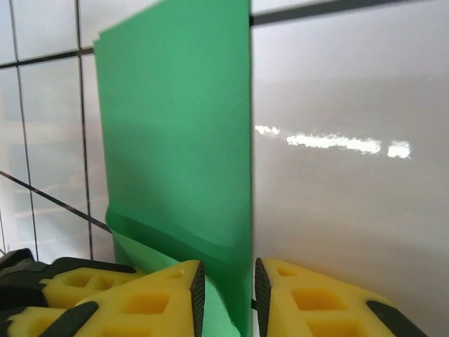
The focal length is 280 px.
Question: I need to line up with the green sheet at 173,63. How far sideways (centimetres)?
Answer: 2.3 cm to the left

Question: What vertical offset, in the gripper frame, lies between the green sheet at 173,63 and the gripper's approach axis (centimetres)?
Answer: 6.1 cm up

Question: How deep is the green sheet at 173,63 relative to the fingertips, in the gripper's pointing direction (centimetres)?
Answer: 5.2 cm

